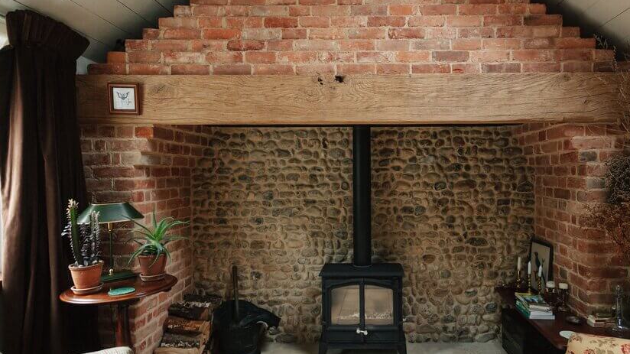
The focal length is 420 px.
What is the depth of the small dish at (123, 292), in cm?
245.5
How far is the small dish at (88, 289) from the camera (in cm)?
245.3
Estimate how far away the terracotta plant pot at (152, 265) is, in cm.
267.5
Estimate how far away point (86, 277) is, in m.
2.436
